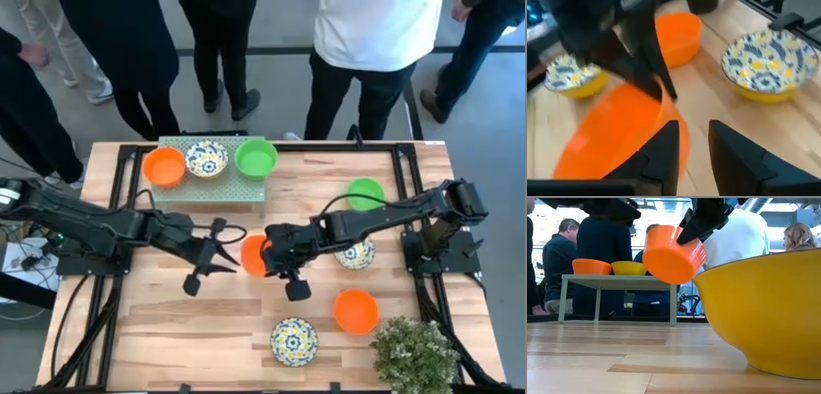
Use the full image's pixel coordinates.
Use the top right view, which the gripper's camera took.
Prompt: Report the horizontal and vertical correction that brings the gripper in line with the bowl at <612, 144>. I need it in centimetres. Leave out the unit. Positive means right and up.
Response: [-6.8, -7.0]

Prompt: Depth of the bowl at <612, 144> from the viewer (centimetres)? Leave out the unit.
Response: 22.9

